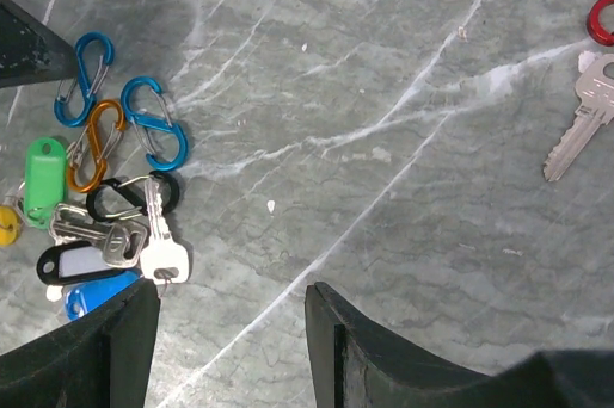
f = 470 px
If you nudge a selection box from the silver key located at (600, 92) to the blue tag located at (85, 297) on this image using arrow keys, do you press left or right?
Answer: left
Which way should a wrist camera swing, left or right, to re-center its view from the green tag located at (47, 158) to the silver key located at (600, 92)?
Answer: right
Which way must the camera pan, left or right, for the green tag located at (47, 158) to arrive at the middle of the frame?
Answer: left
